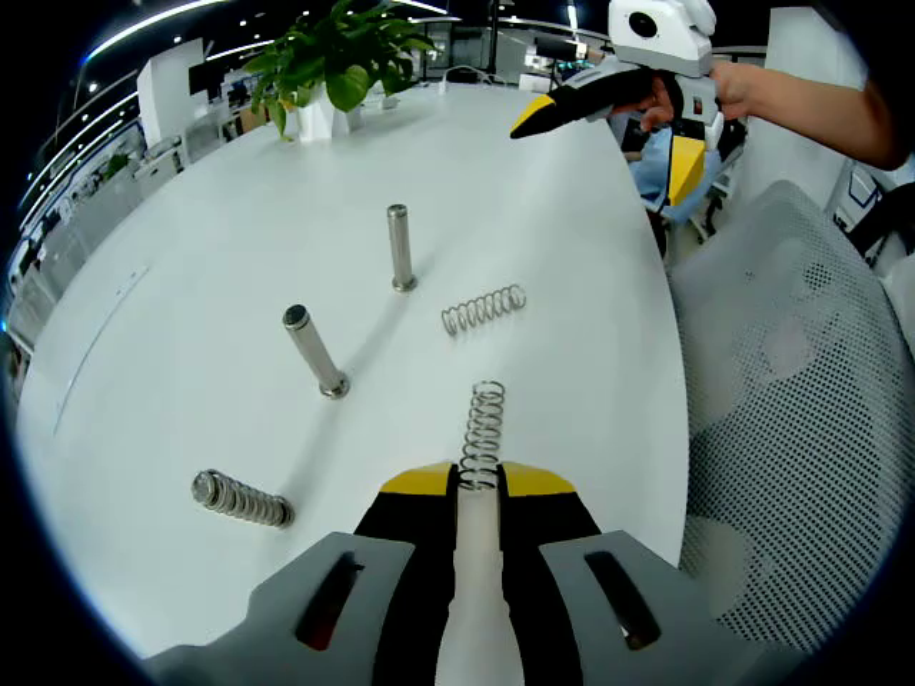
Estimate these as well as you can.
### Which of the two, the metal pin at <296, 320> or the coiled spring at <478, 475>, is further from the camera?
coiled spring

